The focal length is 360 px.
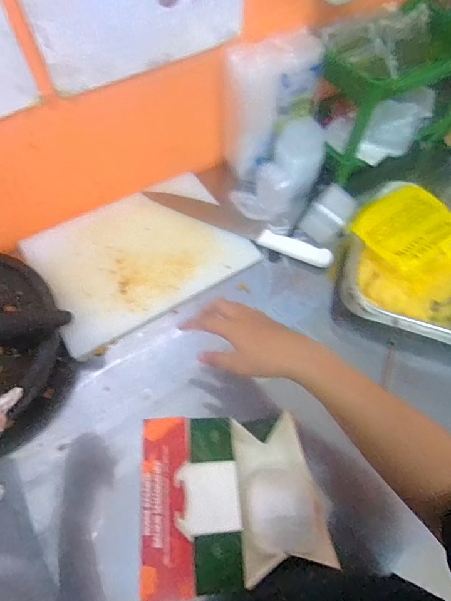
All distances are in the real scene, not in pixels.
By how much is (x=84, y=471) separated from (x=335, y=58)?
0.85 m

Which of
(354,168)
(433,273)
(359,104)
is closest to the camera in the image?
(433,273)

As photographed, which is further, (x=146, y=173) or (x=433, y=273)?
(x=146, y=173)

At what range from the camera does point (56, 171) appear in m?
0.58

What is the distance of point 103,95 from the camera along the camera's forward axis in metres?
0.53

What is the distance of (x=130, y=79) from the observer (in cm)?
52.9

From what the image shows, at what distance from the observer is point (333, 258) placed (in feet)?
2.01

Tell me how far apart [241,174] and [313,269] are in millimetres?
244

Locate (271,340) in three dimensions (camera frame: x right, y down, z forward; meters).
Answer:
(0.050, 0.044, 0.391)

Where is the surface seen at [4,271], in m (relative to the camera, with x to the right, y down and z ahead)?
(-0.329, -0.043, 0.538)

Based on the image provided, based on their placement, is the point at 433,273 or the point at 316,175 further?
the point at 316,175

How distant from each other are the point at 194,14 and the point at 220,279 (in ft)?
1.25

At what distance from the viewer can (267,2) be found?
566 millimetres

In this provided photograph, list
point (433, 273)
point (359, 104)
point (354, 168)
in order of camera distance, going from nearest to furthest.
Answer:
point (433, 273) → point (359, 104) → point (354, 168)

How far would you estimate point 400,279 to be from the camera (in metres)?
0.54

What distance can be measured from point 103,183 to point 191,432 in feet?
1.51

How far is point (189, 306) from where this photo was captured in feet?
1.94

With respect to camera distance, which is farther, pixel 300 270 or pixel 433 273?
pixel 300 270

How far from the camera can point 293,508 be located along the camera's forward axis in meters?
0.42

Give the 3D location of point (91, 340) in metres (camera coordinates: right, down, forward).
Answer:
(-0.206, 0.061, 0.554)

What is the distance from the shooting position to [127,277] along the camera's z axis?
600mm

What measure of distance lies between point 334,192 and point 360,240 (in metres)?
0.10

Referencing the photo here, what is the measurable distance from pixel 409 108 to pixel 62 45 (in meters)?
0.61
